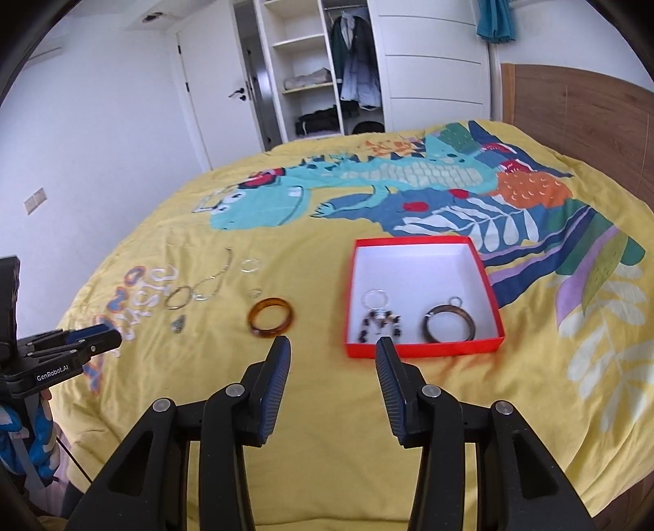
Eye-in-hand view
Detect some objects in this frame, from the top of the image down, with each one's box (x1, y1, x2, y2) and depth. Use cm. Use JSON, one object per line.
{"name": "hanging jacket", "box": [340, 16, 382, 110], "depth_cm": 122.6}
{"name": "red and white box", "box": [345, 236, 505, 358], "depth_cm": 39.9}
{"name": "silver ring", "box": [241, 259, 260, 273], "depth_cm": 49.5}
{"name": "thin brown bracelet", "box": [247, 297, 294, 338], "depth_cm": 40.5}
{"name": "dark bangle bracelet", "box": [422, 304, 476, 343], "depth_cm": 31.0}
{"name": "gray pendant", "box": [171, 315, 186, 334], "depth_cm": 40.1}

